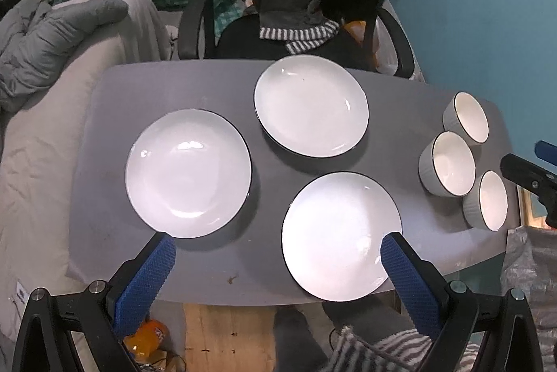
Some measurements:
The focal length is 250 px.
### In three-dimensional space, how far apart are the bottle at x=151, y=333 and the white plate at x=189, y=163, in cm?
83.6 cm

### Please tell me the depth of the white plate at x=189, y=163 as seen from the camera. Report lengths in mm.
334 mm

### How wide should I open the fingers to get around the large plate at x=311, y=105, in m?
0.174 m

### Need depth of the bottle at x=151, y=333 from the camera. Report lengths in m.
0.702 m

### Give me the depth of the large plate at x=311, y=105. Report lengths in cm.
37.9 cm

